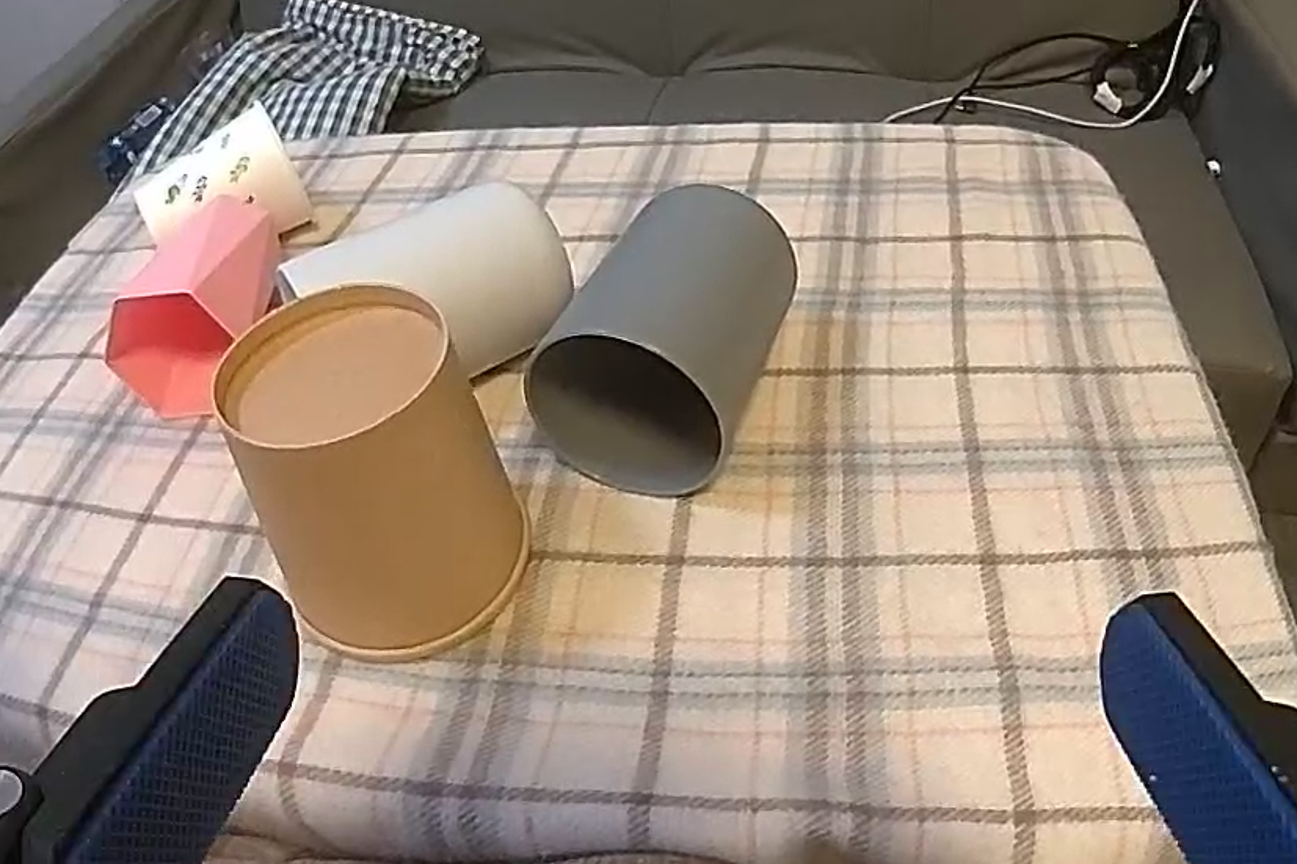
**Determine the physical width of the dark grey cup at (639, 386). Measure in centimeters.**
Best guess: 6.6 centimeters.

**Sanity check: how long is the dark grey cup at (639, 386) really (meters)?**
0.117 meters.

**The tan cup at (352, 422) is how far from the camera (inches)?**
Around 9.7 inches.

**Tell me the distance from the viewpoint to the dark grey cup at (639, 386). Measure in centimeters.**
Somewhere near 36.6 centimeters.

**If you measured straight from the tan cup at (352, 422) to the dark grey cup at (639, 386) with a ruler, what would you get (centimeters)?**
The distance is about 13.8 centimeters.

